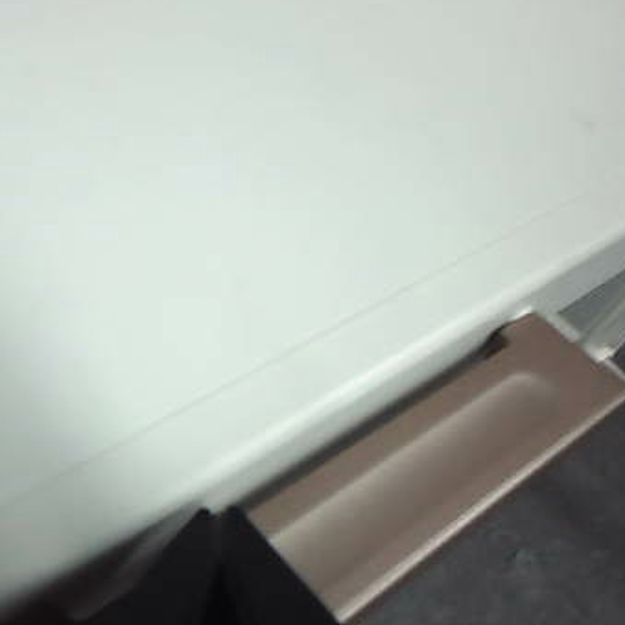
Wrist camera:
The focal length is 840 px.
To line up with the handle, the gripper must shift right.
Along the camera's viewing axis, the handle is 6 in out.
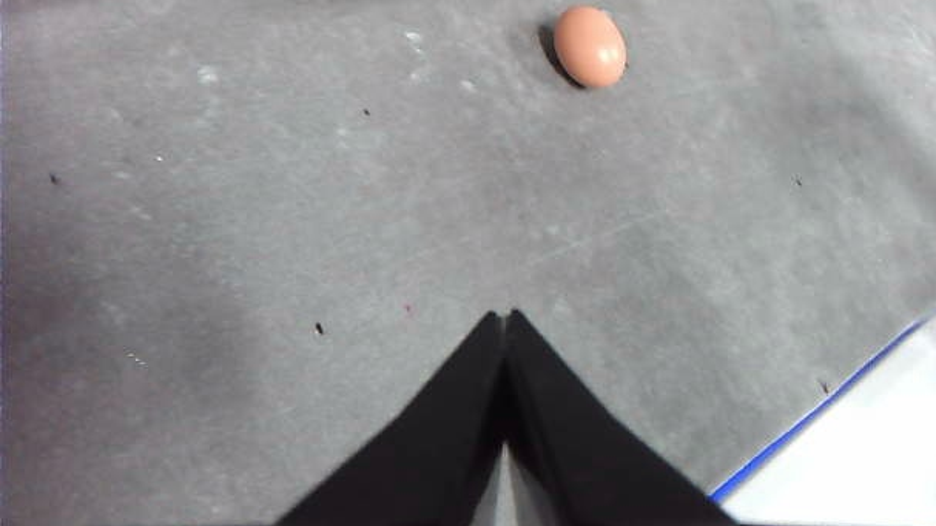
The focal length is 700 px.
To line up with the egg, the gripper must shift right.
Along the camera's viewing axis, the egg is 18 in out.
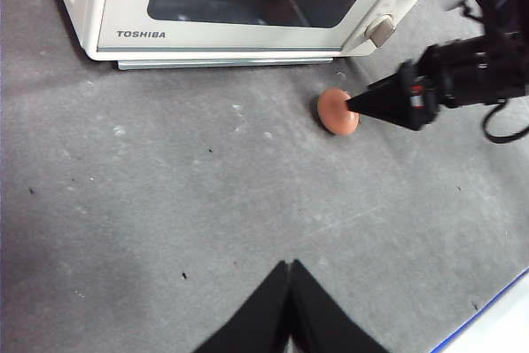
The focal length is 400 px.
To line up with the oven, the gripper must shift left.
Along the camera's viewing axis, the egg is 18 in out.
